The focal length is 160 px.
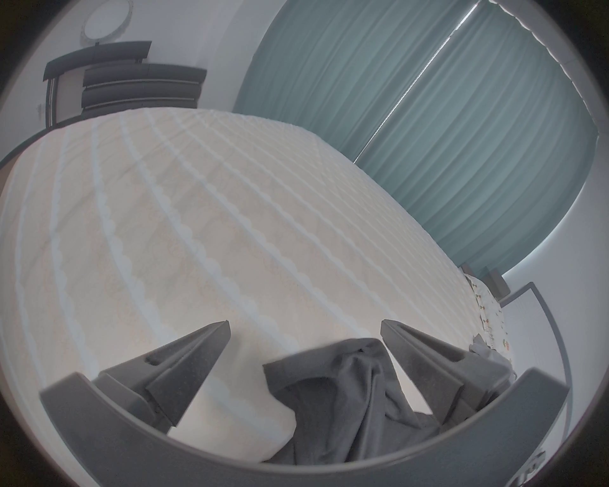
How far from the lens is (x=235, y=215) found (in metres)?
0.223

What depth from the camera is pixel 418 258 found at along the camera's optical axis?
1.646ft

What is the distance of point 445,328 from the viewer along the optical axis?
0.321m

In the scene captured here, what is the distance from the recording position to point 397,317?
0.255 meters

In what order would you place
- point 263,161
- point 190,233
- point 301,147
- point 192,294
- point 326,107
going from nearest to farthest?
point 192,294 → point 190,233 → point 263,161 → point 301,147 → point 326,107

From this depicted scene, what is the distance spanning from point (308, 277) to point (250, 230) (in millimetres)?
101

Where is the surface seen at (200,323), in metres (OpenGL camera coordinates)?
(-0.092, -0.072, -0.124)

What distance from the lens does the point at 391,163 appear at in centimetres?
113.1

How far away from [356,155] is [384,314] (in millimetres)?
1343

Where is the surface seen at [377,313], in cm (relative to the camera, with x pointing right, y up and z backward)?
(11.9, -11.2, -23.9)

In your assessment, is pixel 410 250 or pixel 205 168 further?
pixel 410 250

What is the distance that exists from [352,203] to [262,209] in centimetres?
31.0

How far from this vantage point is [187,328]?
0.115m

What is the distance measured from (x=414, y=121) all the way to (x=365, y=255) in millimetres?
1288

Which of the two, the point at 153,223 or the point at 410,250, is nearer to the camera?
the point at 153,223

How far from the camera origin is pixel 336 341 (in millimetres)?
176

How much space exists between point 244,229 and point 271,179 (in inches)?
6.37

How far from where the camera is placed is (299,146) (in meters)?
0.612

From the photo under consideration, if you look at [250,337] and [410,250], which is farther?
[410,250]

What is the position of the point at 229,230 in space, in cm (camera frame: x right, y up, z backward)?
(-9.6, 1.7, -20.2)

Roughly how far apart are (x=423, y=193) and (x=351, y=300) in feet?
4.323

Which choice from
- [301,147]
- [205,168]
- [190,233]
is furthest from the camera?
[301,147]

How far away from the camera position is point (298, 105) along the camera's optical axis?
4.157ft
